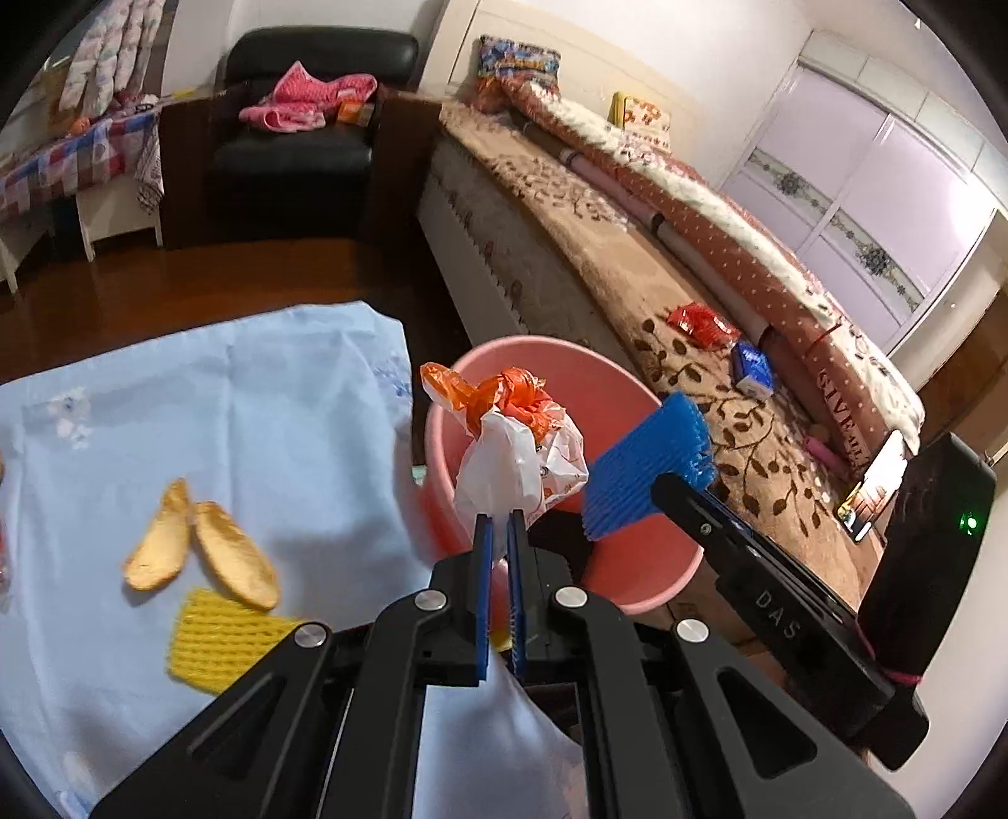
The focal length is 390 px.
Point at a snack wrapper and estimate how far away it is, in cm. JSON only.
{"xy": [523, 462], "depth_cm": 12.3}
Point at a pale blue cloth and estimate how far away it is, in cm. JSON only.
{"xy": [281, 416], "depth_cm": 23.0}
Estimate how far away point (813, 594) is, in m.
0.088
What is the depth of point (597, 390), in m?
0.339
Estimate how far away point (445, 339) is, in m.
1.037
